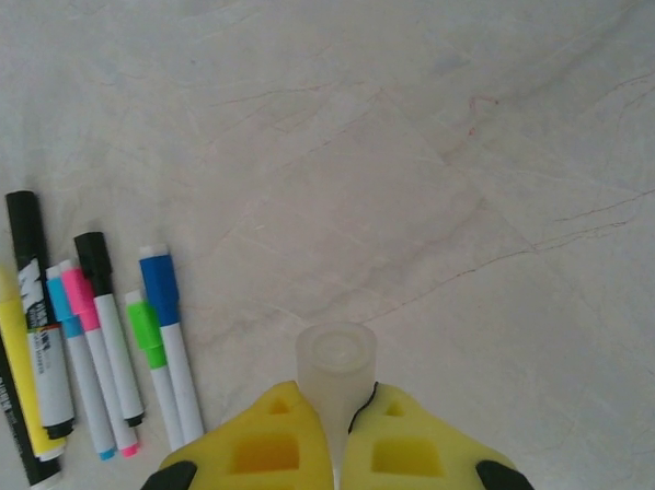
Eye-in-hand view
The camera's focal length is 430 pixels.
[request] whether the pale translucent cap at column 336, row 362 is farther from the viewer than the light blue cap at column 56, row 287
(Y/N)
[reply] N
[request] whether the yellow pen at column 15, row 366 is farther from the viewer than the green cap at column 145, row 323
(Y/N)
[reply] Y
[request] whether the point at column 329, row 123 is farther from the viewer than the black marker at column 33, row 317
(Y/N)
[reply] N
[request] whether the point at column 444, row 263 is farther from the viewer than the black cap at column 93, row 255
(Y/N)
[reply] N
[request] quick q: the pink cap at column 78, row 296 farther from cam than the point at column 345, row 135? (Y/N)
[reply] Y
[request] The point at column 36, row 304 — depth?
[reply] about 246 millimeters
